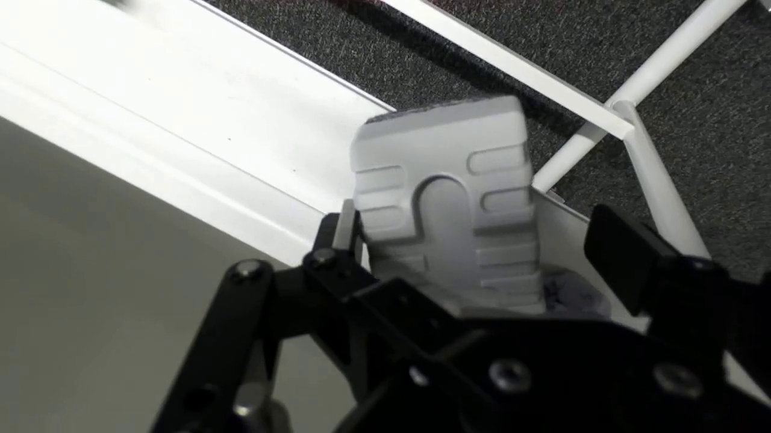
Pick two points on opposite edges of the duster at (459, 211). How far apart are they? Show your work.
True span: about 6.1 cm
Edge pixels: (361, 222), (535, 203)
Span in the image = sqrt((535 - 361)^2 + (222 - 203)^2) = 175 px
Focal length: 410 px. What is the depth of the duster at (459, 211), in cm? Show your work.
Distance from the camera = focal length * true span / span in the image = 410 * 6.1 / 175 = 14.3 cm
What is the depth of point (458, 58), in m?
0.797
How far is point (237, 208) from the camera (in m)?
0.208
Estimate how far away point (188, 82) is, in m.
0.188
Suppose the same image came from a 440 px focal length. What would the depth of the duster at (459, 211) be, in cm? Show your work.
Distance from the camera = focal length * true span / span in the image = 440 * 6.1 / 175 = 15.3 cm
